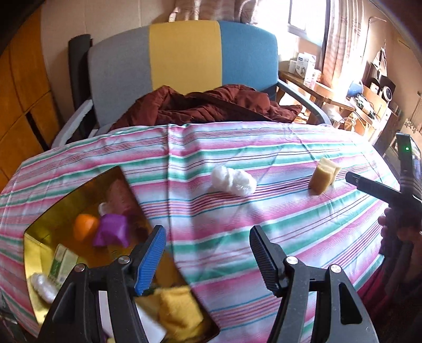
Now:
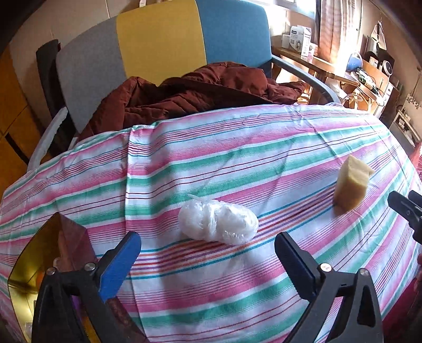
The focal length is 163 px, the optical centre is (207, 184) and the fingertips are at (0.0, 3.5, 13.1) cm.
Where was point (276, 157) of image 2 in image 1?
[269, 155]
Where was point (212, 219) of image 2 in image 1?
[230, 176]
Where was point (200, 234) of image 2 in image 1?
[222, 184]
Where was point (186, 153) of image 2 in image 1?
[210, 146]
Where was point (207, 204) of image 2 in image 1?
[226, 169]
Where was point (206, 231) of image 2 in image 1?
[226, 182]
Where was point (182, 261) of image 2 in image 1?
[208, 205]
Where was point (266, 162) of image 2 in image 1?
[263, 157]
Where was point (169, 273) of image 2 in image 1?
[198, 213]
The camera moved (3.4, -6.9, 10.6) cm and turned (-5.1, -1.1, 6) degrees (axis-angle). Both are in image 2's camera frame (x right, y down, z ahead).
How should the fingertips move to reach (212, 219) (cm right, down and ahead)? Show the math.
Same point in image 1: (230, 176)
Lens distortion: small
Without the rotation = (230, 176) rotated by (5.1, 1.1, -6) degrees = (232, 159)
Parallax in y = 159 − 219 = -60 px
Pixels from centre = 159 − 184 = -25 px
Depth = (focal length × move down − pixels from centre × move ahead) / parallax = (163 × (-6.9) − (-25) × 10.6) / (-60) = (-1124.7 − (-265)) / (-60) = -859.7 / (-60) = 14.3 cm
Right of the camera = (x − centre x) × depth / focal length = (212 − 207) × 14.3 / 163 = 0.4 cm
Down from the camera = (y − centre y) × depth / focal length = (219 − 184) × 14.3 / 163 = 3.1 cm
From the fingertips = (right, down, depth) − fingertips = (0.4, 3.1, 14.3) − (0.0, 3.5, 13.1) = (0.4, -0.4, 1.2) cm
Between the fingers? maybe
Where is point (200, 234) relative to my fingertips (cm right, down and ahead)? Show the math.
Same point in image 1: (222, 184)
Lens distortion: small
Without the rotation = (222, 184) rotated by (5.1, 1.1, -6) degrees = (224, 168)
Parallax in y = 168 − 234 = -66 px
Pixels from centre = 168 − 184 = -16 px
Depth = (focal length × move down − pixels from centre × move ahead) / parallax = (163 × (-6.9) − (-16) × 10.6) / (-66) = (-1124.7 − (-169.6)) / (-66) = -955.1 / (-66) = 14.5 cm
Right of the camera ≈ -0.7 cm
Down from the camera ≈ 4.6 cm
From the fingertips = (right, down, depth) − fingertips = (-0.7, 4.6, 14.5) − (0.0, 3.5, 13.1) = (-0.7, 1.1, 1.4) cm
Between the fingers? maybe
